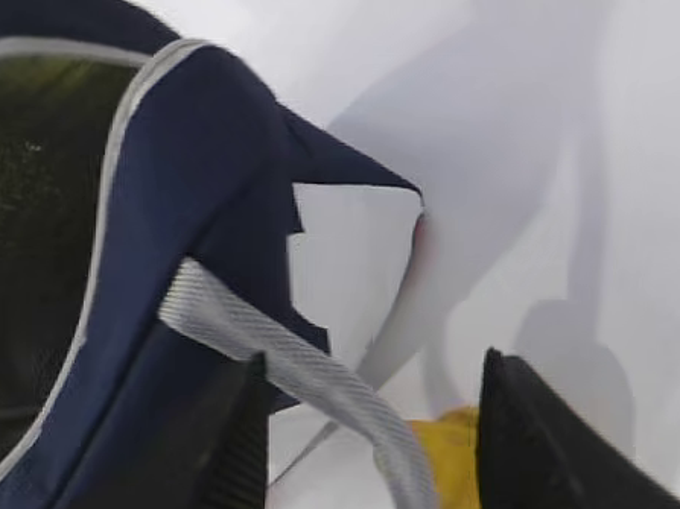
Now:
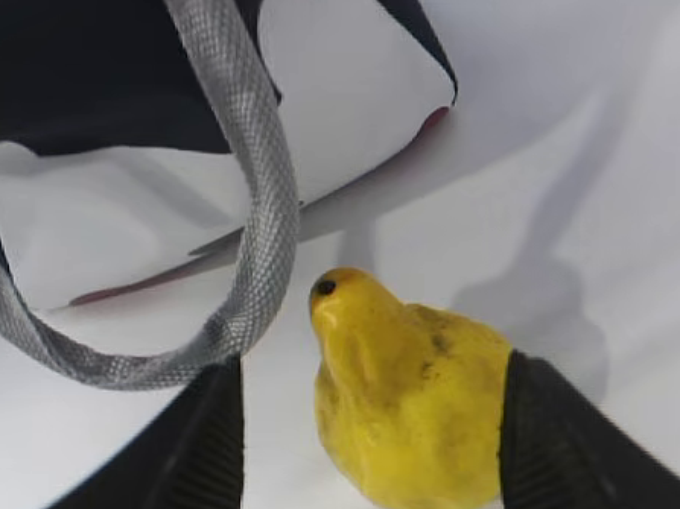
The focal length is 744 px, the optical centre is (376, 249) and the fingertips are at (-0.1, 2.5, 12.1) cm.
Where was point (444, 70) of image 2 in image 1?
[406, 188]
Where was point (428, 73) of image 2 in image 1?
[395, 200]
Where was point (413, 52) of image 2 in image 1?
[378, 196]
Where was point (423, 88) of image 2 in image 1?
[397, 214]
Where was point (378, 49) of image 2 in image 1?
[358, 218]
